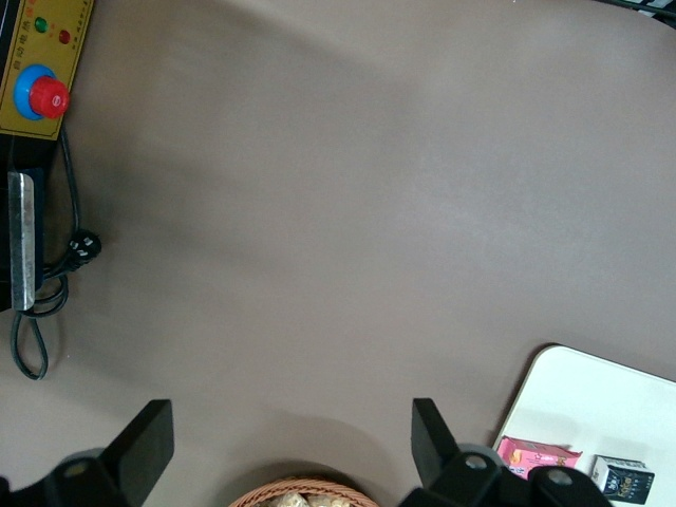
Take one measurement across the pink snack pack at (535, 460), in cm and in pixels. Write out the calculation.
True size ≈ 10.4 cm
Edge pixels: (499, 454), (571, 467)
Apparent size = √((571 − 499)² + (467 − 454)²) = 73 px
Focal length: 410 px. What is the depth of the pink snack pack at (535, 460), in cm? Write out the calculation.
Distance from the camera = focal length × true size / apparent size = 410 × 10.4 / 73 = 58.4 cm
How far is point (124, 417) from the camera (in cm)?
57.1
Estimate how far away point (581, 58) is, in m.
0.484
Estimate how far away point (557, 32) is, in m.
0.479
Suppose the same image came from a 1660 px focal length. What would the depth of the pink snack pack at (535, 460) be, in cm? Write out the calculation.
Distance from the camera = focal length × true size / apparent size = 1660 × 10.4 / 73 = 236.5 cm
